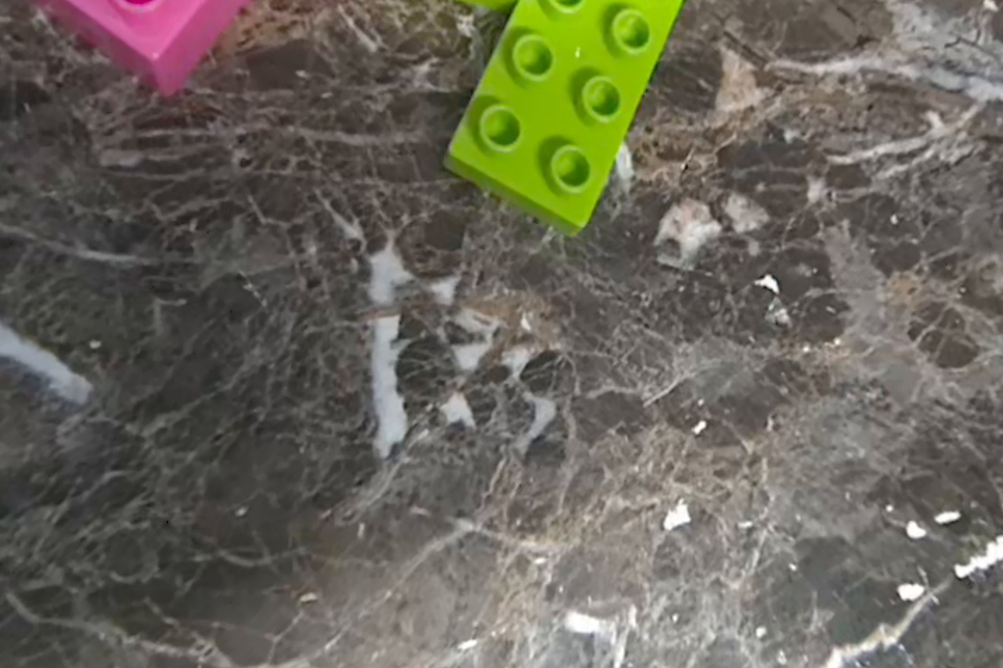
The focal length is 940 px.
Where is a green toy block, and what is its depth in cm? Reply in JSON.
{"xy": [552, 111], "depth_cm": 19.6}
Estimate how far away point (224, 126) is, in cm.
18.5
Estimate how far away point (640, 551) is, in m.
0.200
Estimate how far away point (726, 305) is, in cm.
21.4
